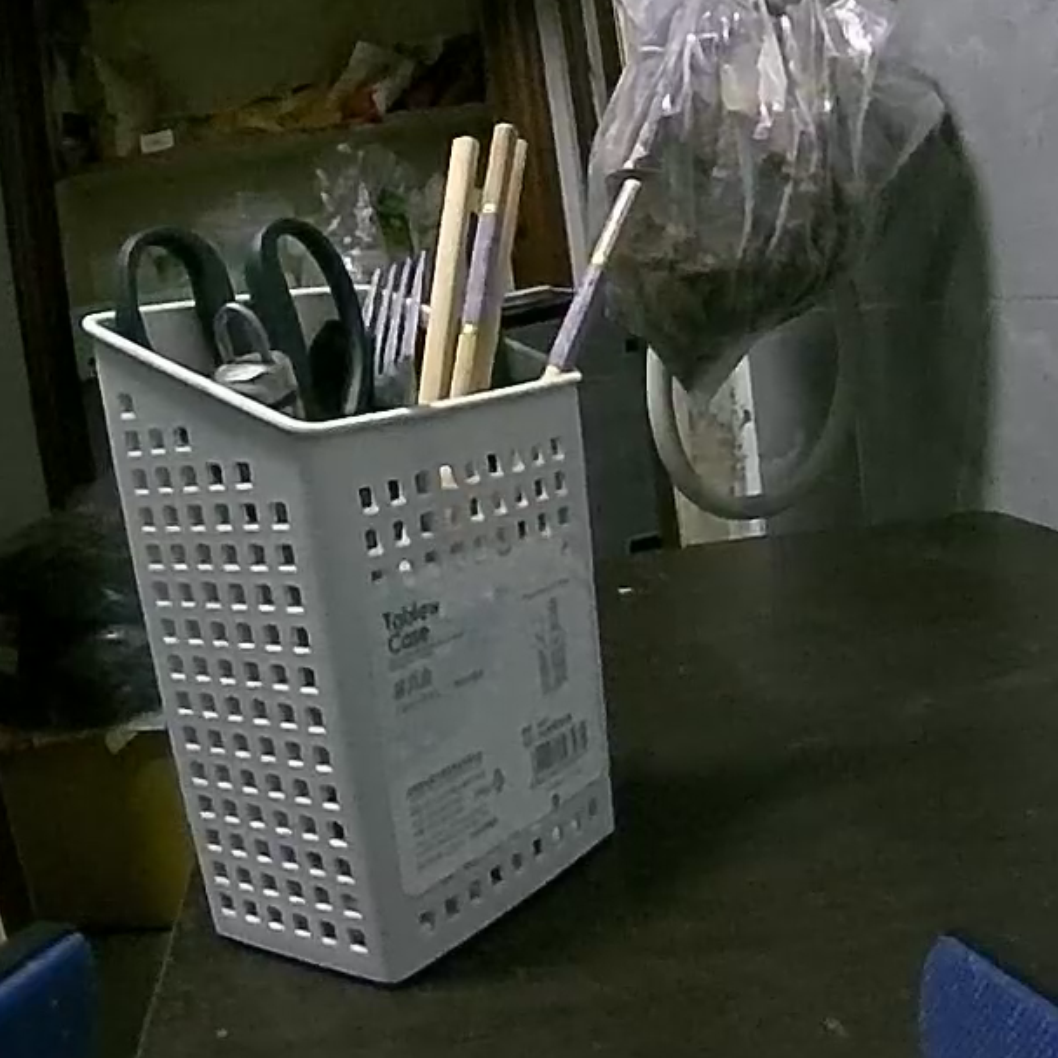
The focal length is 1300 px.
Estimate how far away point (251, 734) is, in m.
0.33
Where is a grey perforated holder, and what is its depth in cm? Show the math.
Location: (380, 671)
Endpoints: (335, 420), (385, 983)
Apparent span = √((385 − 335)² + (983 − 420)²) = 565 px
Real span ≈ 14.3 cm
Distance = focal length × real span ÷ apparent span = 1300 × 14.3 ÷ 565 = 32.9 cm
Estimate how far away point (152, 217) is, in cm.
220.9
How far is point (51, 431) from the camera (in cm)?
221.3
